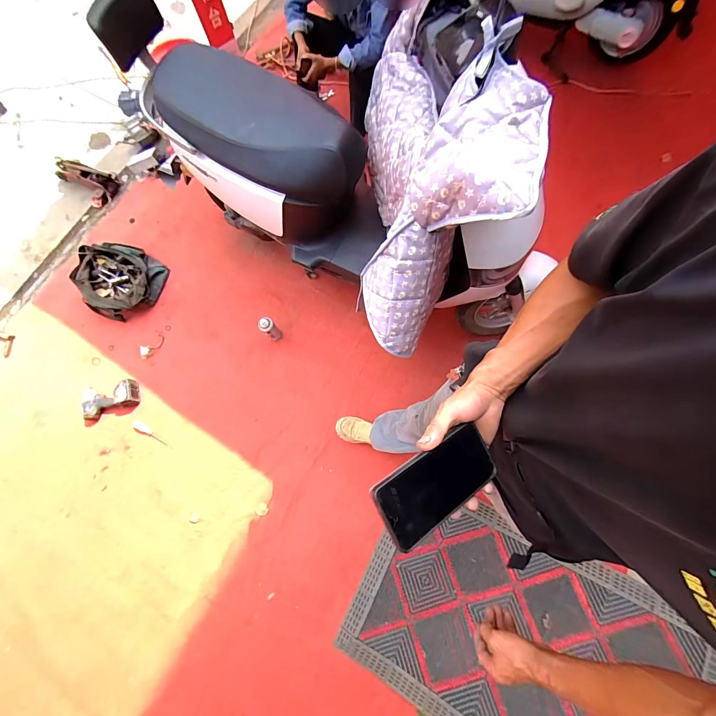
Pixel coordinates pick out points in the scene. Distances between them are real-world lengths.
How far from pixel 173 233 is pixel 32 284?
91.8 cm

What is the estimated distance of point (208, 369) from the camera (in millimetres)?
1627

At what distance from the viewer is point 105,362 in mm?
1699

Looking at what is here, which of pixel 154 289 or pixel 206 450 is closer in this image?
pixel 206 450

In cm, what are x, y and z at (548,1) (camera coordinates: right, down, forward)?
(89.3, -167.2, 155.8)

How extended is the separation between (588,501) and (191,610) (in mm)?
1622

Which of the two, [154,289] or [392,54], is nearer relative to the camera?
[392,54]

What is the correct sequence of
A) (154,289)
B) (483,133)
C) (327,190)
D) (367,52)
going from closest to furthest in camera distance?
(483,133), (327,190), (367,52), (154,289)

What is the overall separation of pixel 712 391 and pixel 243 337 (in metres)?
1.68

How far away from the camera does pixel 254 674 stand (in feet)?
4.23

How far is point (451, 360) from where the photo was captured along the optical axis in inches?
59.04

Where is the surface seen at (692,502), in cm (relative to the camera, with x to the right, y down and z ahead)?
(19.9, 8.6, 19.8)

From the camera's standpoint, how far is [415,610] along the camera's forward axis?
1.34 metres

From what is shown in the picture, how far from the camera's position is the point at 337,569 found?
4.685 feet

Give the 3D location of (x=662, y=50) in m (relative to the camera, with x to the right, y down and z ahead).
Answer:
(1.560, -1.575, 1.704)

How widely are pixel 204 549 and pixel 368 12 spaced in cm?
234.1

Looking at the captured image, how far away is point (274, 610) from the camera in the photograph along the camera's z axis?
135.3 centimetres

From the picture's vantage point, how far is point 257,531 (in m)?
1.44

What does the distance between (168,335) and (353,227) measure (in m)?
1.12

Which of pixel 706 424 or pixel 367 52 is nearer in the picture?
pixel 706 424

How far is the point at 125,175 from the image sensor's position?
212.0 centimetres

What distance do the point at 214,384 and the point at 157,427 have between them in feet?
1.07

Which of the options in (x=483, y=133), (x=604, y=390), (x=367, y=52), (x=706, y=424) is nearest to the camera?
(x=706, y=424)
